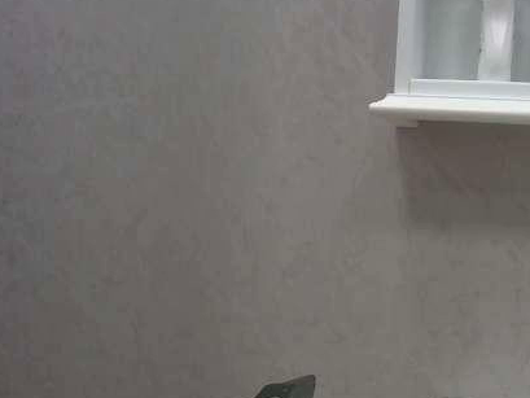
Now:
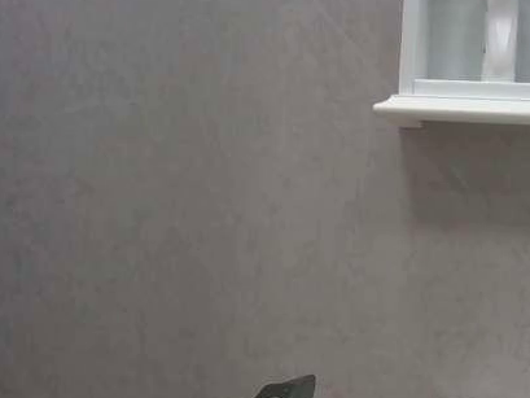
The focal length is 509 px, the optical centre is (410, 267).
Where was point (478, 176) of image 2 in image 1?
[475, 176]
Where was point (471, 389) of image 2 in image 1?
[467, 389]
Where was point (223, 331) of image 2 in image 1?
[219, 331]
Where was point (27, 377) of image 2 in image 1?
[23, 378]
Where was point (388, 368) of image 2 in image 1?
[384, 368]
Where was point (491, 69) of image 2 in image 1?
[487, 68]
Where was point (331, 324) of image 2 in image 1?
[327, 324]
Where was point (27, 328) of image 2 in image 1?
[22, 328]
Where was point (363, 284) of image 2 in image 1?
[359, 284]
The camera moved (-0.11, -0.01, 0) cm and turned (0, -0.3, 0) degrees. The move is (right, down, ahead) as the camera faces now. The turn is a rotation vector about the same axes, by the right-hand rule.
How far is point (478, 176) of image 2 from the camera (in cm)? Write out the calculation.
Match in image 1: (475, 176)
Lens distortion: small
Without the rotation = (475, 176) rotated by (0, 0.3, 0) degrees = (478, 176)
Parallax in x = 478 - 478 = 0 px, too small to triangulate
Depth by eye ~ 64.1 cm
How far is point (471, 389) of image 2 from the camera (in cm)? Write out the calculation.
Match in image 1: (467, 389)
Lens distortion: small
Without the rotation = (467, 389) rotated by (0, 0.3, 0) degrees = (470, 389)
Parallax in x = 470 - 471 = -1 px, too small to triangulate
Depth by eye ~ 68.7 cm
